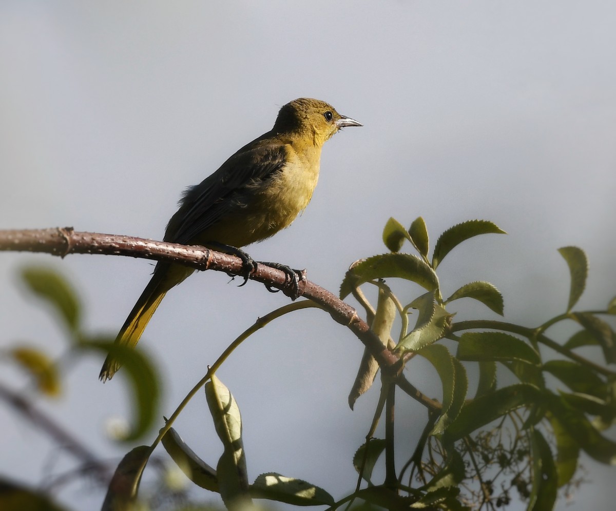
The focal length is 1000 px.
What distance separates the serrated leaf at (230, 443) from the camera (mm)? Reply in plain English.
438 mm, roughly.
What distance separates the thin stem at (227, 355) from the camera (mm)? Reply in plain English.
453 mm, roughly.
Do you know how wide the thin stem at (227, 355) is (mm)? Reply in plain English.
The thin stem at (227, 355): about 3 mm.
